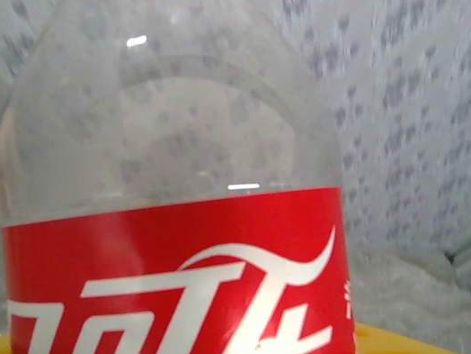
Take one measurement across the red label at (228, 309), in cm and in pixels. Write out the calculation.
Real span: about 5.6 cm
Edges: (11, 327), (348, 300)
Apparent span = sqrt((348 - 11)^2 + (327 - 300)^2) = 338 px
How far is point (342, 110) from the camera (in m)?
0.427
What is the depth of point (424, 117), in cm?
45.2
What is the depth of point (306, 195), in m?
0.057
